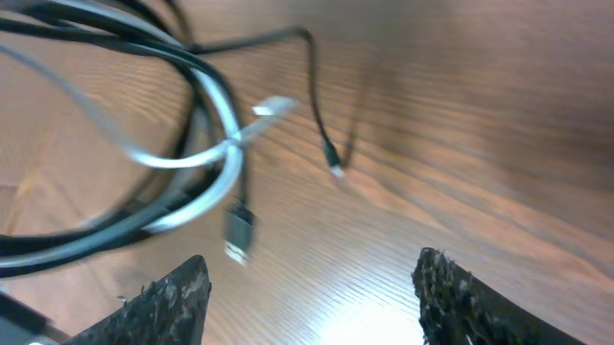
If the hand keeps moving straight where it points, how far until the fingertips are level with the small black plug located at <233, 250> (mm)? Something like 183 mm.
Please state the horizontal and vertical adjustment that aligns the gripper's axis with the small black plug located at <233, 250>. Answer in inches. It's 2.9 in left and 5.3 in down.
